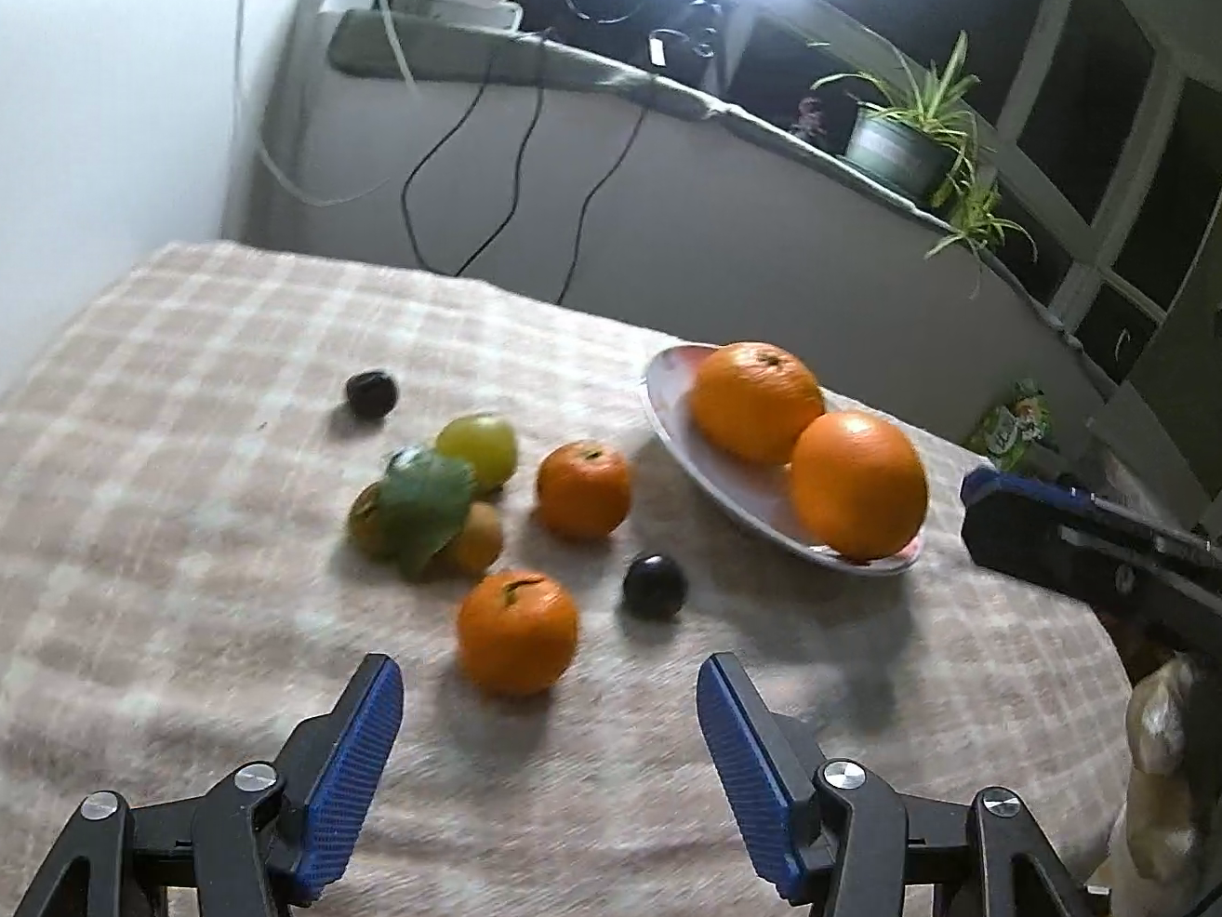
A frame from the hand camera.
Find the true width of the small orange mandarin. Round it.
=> Roughly 4 centimeters
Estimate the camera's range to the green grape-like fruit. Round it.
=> Roughly 22 centimeters
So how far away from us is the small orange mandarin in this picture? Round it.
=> Roughly 16 centimeters
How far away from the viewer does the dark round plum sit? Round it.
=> Roughly 20 centimeters
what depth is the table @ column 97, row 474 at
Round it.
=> Roughly 17 centimeters
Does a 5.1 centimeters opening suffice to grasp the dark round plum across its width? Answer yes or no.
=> Yes
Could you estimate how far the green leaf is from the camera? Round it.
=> Roughly 19 centimeters
